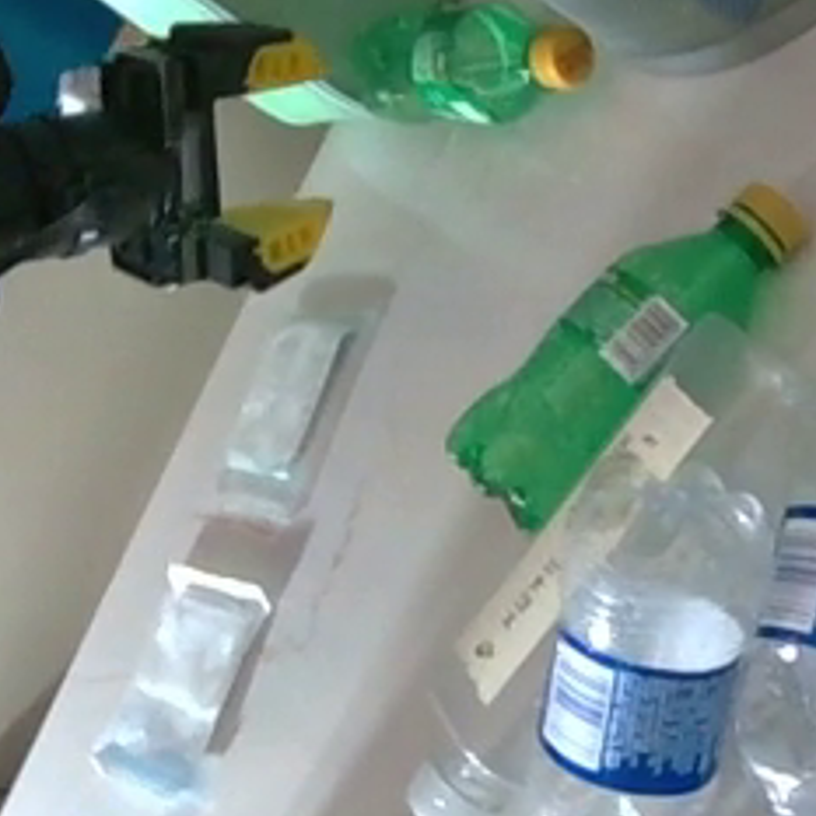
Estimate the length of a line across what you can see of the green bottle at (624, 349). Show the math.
Physical size ≈ 16.1 cm
Opposite edges: (481, 488), (783, 196)
Size in the image = √((783 − 481)² + (488 − 196)²) = 420 px
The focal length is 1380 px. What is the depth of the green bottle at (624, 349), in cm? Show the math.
Distance = focal length × physical size / size in the image = 1380 × 16.1 / 420 = 52.9 cm
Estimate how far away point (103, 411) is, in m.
0.845
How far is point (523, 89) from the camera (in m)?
0.693
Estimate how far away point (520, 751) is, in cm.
45.2
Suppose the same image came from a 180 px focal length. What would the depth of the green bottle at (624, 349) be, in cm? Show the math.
Distance = focal length × physical size / size in the image = 180 × 16.1 / 420 = 6.9 cm
